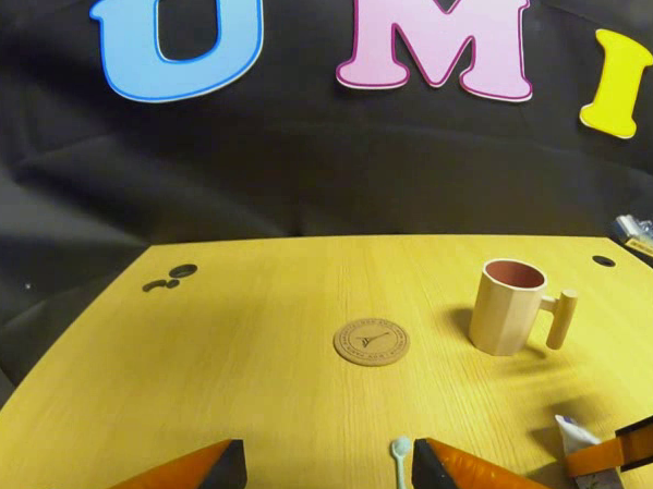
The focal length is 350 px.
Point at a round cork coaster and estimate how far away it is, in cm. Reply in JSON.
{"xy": [370, 339], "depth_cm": 42.0}
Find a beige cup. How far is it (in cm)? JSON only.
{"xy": [510, 303], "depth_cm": 33.7}
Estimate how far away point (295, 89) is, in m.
0.460
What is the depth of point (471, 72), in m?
0.434
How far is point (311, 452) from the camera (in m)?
0.275
